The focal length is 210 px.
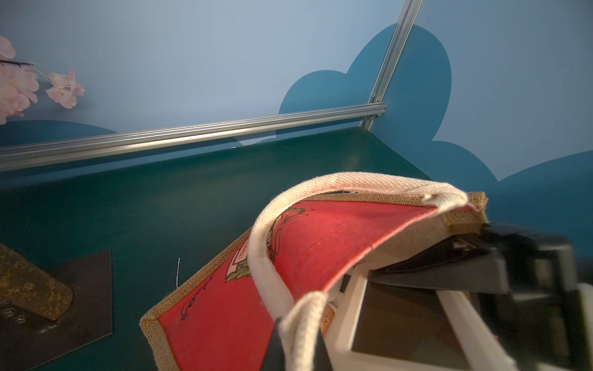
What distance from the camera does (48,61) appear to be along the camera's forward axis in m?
0.349

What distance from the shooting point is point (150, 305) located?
12.53 inches

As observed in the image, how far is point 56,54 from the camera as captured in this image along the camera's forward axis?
1.150 ft

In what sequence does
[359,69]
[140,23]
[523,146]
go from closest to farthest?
[140,23] < [523,146] < [359,69]

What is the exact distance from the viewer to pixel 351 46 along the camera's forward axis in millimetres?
643

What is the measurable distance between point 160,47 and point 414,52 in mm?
731

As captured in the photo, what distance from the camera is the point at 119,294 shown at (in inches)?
12.60

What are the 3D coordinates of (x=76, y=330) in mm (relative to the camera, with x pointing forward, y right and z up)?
(281, -297, -170)

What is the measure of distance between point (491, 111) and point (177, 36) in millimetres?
793

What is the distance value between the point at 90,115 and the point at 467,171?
3.240 ft

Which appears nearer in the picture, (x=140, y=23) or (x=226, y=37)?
(x=140, y=23)

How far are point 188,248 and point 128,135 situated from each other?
28.0 centimetres

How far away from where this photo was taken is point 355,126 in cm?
84.5

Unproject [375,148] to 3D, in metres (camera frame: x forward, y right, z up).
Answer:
(0.748, 0.295, 0.161)

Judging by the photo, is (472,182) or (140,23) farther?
(472,182)

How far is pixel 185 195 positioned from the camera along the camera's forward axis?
0.466m

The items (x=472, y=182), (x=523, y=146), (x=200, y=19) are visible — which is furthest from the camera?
(x=472, y=182)

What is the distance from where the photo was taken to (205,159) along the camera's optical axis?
0.557 m

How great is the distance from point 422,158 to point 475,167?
15.6 centimetres

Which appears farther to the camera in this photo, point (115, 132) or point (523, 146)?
point (523, 146)

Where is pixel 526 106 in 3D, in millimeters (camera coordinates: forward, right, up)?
(511, 574, 208)

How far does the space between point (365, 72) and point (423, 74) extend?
18.3 cm

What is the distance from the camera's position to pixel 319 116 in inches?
27.18
